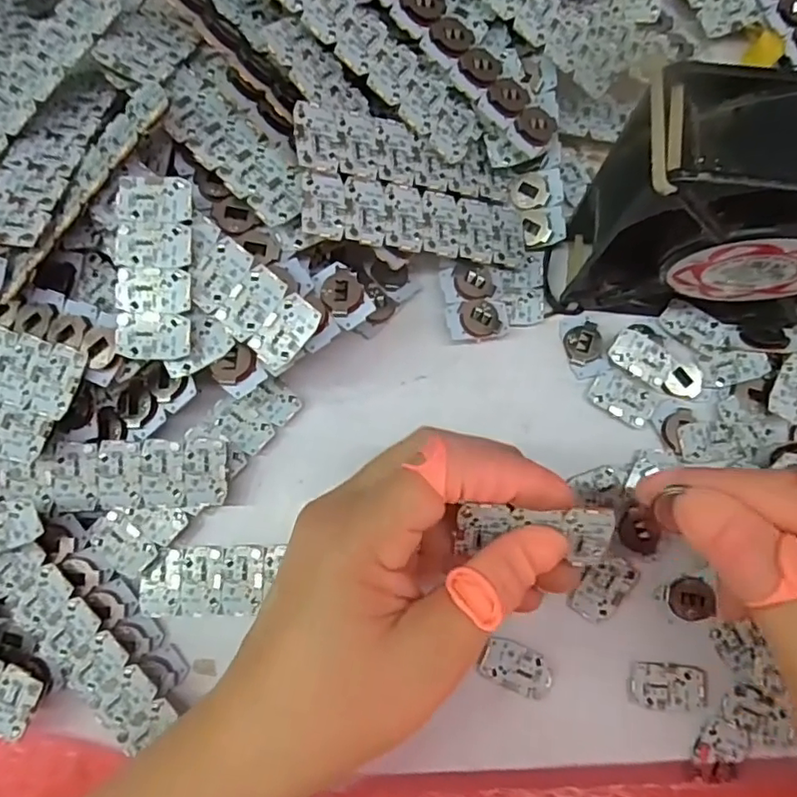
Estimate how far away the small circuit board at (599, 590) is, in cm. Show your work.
Edge pixels: (626, 559), (579, 615)
Actual span ≈ 3.2 cm
Span in pixels = √((626 - 579)² + (615 - 559)²) = 73 px
Focal length ≈ 590 px
Distance from the camera = focal length · actual span / span in pixels = 590 · 3.2 / 73 = 25.9 cm
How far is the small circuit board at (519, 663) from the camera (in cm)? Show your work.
Edge pixels: (483, 652), (551, 685)
Actual span ≈ 3.2 cm
Span in pixels = √((551 - 483)² + (685 - 652)²) = 76 px
Distance from the camera = focal length · actual span / span in pixels = 590 · 3.2 / 76 = 24.8 cm
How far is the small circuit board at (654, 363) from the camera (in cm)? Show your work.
Edge pixels: (615, 339), (700, 393)
Actual span ≈ 4.7 cm
Span in pixels = √((700 - 615)² + (393 - 339)²) = 101 px
Distance from the camera = focal length · actual span / span in pixels = 590 · 4.7 / 101 = 27.5 cm
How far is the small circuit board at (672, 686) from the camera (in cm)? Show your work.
Edge pixels: (627, 685), (707, 688)
Actual span ≈ 3.4 cm
Span in pixels = √((707 - 627)² + (688 - 685)²) = 80 px
Distance from the camera = focal length · actual span / span in pixels = 590 · 3.4 / 80 = 25.1 cm
